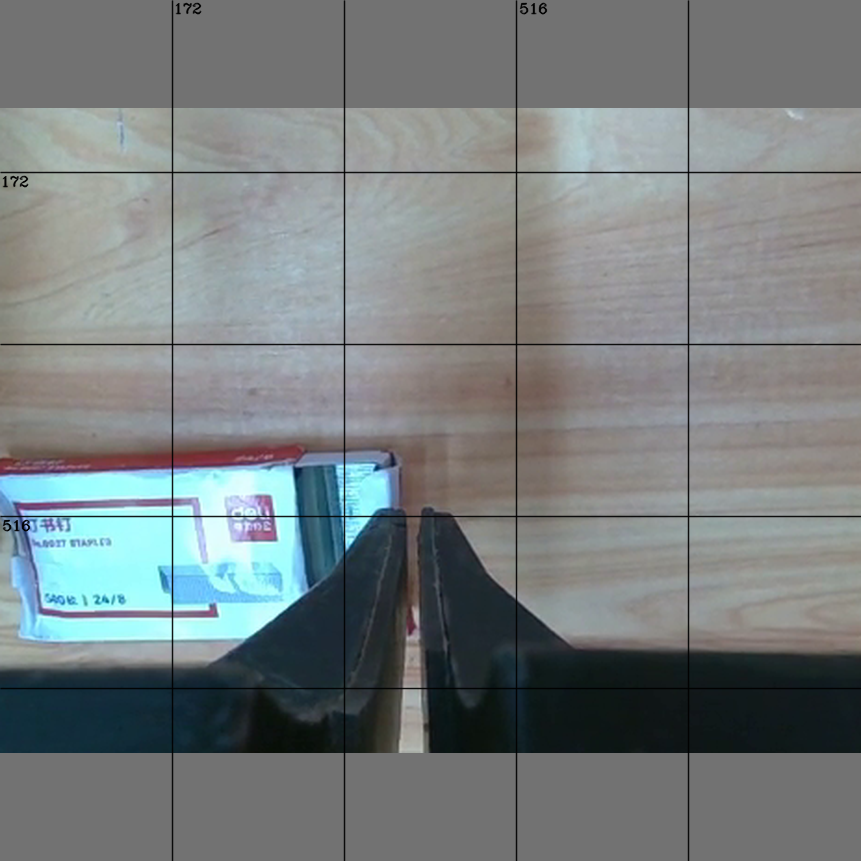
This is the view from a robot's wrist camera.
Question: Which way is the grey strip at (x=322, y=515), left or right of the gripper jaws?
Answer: Left.

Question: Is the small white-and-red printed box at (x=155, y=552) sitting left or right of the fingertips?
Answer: Left.

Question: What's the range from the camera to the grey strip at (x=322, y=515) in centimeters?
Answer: 15.6 centimetres.

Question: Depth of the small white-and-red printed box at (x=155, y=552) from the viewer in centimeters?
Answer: 16.1 centimetres.

